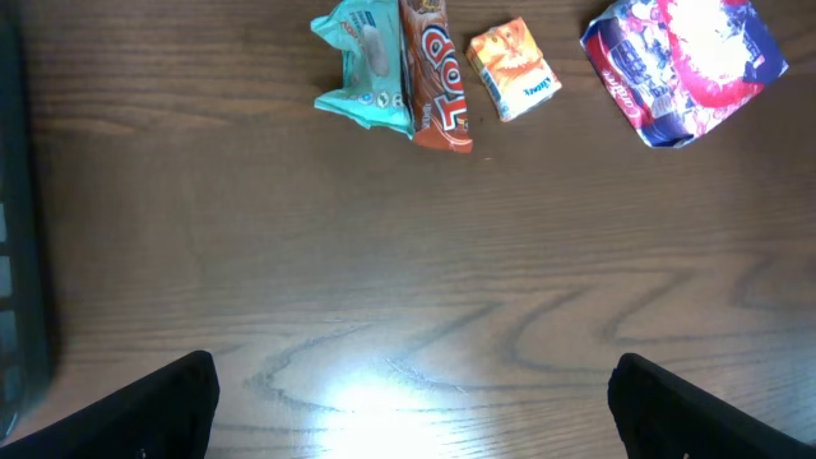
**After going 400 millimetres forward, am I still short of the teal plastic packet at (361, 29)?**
no

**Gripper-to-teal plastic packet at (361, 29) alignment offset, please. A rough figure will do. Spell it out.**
left: thirty-eight millimetres, up: seventy-one millimetres

